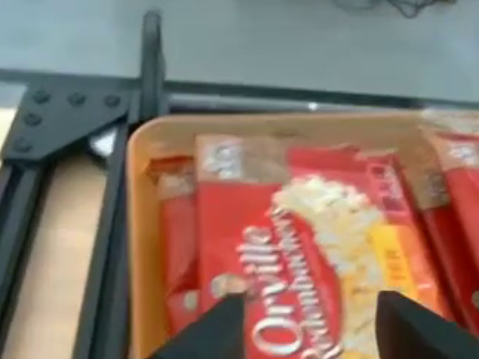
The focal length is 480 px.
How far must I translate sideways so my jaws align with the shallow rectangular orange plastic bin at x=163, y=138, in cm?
left 6.2
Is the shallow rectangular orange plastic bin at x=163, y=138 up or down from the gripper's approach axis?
up
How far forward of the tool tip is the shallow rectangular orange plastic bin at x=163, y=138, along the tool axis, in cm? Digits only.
13.5
